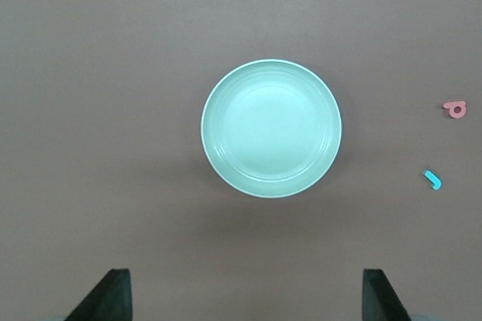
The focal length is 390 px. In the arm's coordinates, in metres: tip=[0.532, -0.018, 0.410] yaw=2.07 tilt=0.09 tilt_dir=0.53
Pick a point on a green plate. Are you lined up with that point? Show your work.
Green plate: at (270, 116)
Spot straight below the gripper: (264, 120)
Error right in the image ≈ 0.010 m
Error up in the image ≈ 0.006 m
Image right, in the arm's axes = (cos(yaw), sin(yaw)) = (cos(2.07), sin(2.07)) = (-0.479, 0.878)
Image up, in the arm's axes = (-sin(yaw), cos(yaw)) = (-0.878, -0.479)
Move = error right × image right + error up × image up = 0.010 × (-0.479, 0.878) + 0.006 × (-0.878, -0.479) = (-0.010, 0.006) m
New position = tip + move = (0.532, -0.018) + (-0.010, 0.006) = (0.522, -0.012) m
Distance to move = √((-0.010)² + 0.006²) = 0.012 m
Lined up (within 0.02 m)? 0.012 < 0.02, so yes
